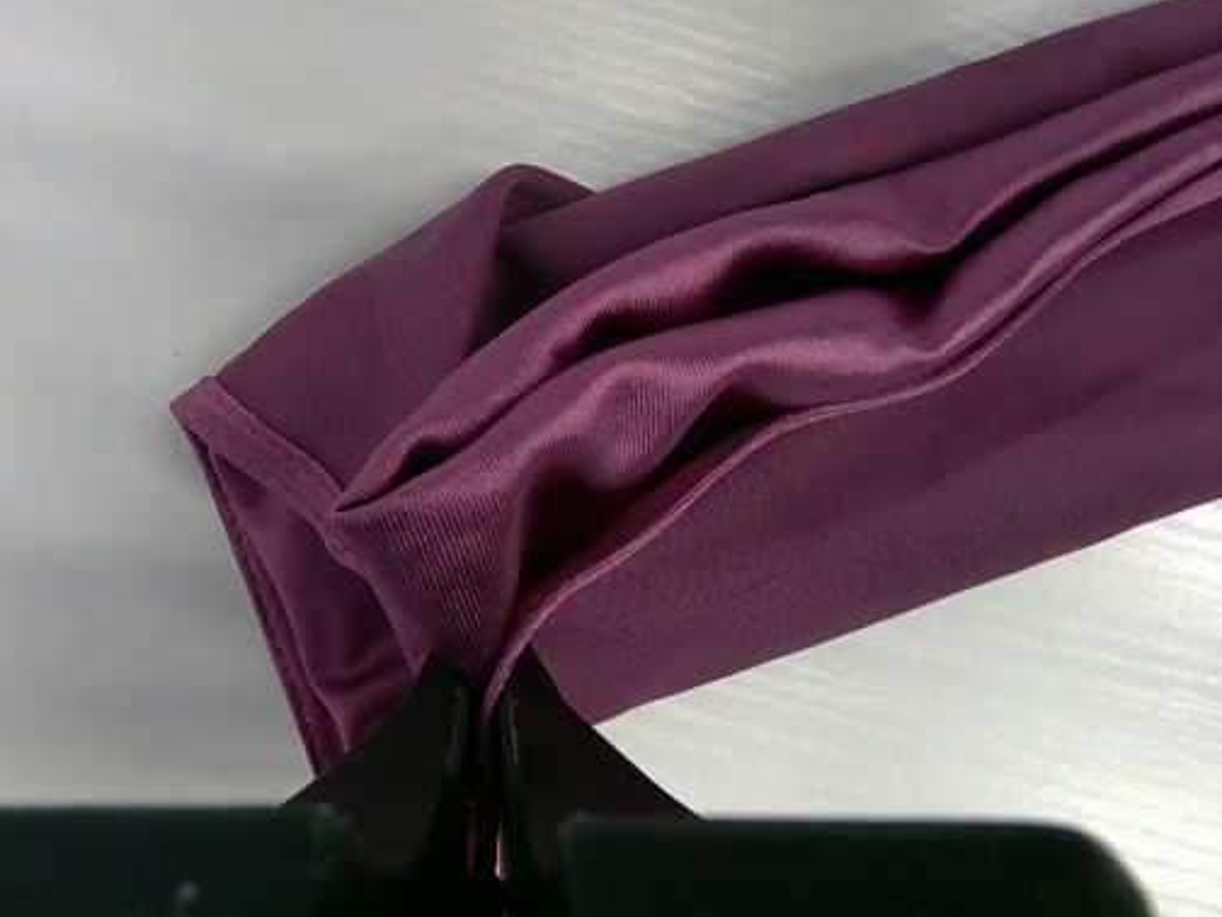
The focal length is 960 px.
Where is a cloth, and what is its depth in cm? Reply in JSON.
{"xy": [675, 428], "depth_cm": 14.0}
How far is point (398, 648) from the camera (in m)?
0.15
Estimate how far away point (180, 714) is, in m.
0.17
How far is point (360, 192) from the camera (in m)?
0.15
